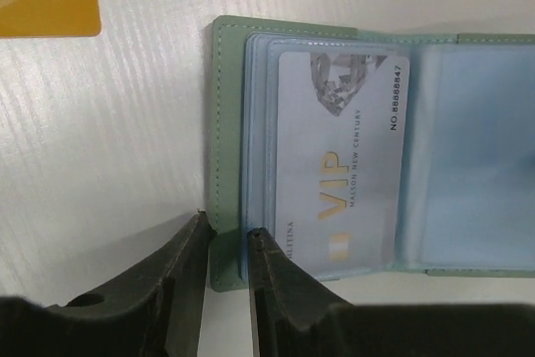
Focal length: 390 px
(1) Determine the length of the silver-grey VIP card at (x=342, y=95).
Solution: 9.0 cm.
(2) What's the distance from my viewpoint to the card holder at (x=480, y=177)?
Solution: 16.3 cm.
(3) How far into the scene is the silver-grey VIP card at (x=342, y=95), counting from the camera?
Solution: 14.8 cm.
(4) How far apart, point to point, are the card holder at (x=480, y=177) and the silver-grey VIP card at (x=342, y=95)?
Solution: 7.0 cm.
